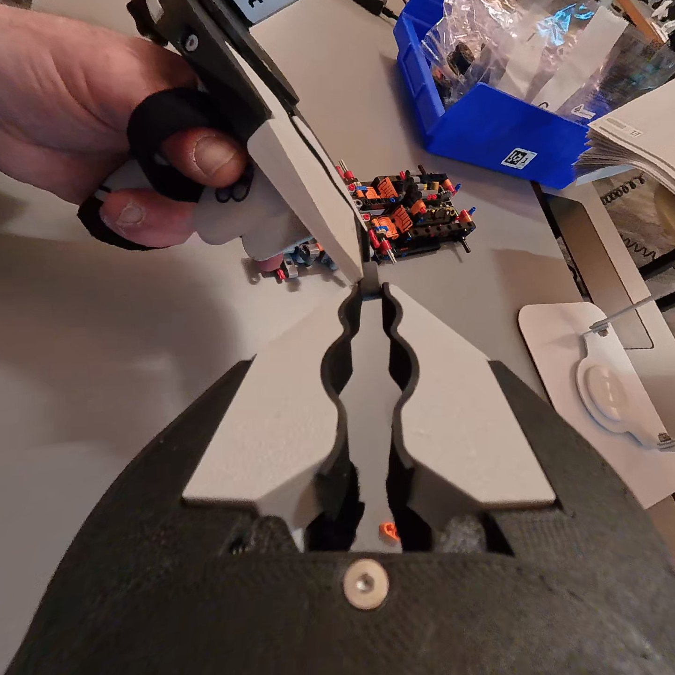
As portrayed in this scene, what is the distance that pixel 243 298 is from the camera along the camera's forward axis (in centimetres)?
29.3

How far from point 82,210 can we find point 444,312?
28.9cm

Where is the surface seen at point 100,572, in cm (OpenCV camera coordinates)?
(-3.3, 3.3, 5.9)

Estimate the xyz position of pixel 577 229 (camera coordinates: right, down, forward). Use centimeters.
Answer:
(36.6, -16.5, 52.8)

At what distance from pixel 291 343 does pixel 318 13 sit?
1.958 feet

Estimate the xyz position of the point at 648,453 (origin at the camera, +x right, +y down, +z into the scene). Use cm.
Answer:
(34.0, 12.4, 38.2)

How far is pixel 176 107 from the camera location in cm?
14.2

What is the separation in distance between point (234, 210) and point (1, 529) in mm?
191

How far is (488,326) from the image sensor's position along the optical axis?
0.38 metres

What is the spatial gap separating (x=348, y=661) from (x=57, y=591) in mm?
42

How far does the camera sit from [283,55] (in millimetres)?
431

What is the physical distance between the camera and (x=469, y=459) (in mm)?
69

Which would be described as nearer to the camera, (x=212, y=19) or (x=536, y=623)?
(x=536, y=623)

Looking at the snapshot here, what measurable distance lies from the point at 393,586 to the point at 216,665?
0.02m

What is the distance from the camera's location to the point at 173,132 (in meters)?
0.14

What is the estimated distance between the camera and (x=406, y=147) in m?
0.45

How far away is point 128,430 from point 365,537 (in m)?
0.16

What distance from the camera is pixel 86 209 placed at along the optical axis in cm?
19.5

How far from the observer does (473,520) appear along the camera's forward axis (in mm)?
60
